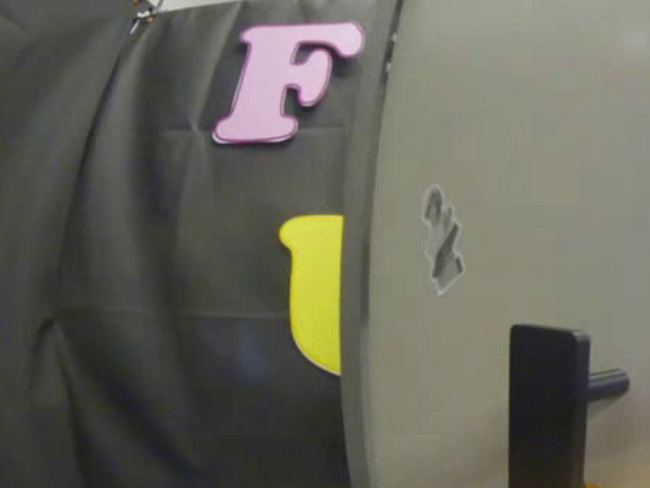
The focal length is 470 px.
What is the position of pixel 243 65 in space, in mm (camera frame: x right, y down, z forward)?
(-68, -134, 296)

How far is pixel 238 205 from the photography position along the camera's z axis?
27.8 cm

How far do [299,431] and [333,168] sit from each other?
0.577 feet

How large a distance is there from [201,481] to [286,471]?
2.51 inches

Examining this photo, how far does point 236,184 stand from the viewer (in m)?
0.280

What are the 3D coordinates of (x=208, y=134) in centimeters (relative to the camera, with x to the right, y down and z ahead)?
(-8.1, -7.8, 28.8)

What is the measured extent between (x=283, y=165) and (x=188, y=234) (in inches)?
2.93

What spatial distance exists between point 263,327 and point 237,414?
0.063 metres

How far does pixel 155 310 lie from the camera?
0.274m

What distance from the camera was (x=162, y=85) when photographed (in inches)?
11.88

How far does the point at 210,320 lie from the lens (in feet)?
0.887

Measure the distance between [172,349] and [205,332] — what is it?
0.027 metres

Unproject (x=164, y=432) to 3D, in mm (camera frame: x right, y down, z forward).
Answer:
(-118, 128, 267)

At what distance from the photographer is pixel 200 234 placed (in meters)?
0.278

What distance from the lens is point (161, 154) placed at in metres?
0.290

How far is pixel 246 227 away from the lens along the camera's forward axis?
275mm

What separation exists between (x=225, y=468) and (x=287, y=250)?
160 millimetres

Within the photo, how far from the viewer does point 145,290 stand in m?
0.276
